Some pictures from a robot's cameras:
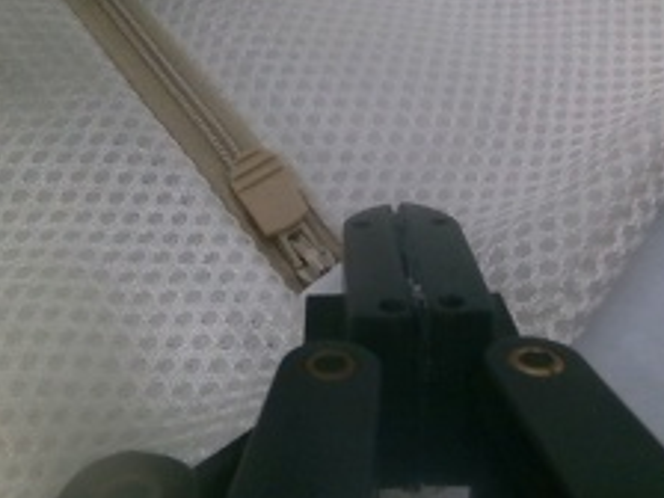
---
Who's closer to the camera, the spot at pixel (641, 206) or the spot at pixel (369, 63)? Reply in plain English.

Looks like the spot at pixel (641, 206).

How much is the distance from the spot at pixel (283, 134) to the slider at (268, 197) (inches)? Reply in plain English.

approx 0.7 inches

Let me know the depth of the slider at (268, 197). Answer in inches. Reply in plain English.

That's 4.1 inches.

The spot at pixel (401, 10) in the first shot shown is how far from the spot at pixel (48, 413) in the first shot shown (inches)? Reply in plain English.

4.3 inches

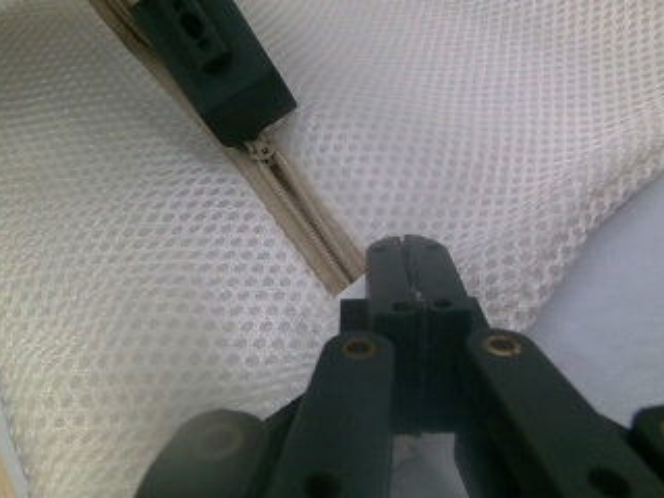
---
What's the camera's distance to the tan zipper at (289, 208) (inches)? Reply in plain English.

Somewhere near 4.3 inches.

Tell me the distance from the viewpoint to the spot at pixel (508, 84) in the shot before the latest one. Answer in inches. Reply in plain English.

4.9 inches from the camera.

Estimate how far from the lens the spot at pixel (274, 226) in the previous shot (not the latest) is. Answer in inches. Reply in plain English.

About 4.0 inches from the camera.

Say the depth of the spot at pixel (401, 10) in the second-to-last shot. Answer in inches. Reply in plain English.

Close to 5.7 inches.

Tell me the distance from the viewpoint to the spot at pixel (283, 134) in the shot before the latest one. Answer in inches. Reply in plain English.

The spot at pixel (283, 134) in the shot before the latest one sits about 4.6 inches away.

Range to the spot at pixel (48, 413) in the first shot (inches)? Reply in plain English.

Depth: 3.5 inches.

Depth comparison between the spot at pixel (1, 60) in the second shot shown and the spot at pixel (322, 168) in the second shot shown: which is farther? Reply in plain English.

That's the spot at pixel (1, 60) in the second shot shown.

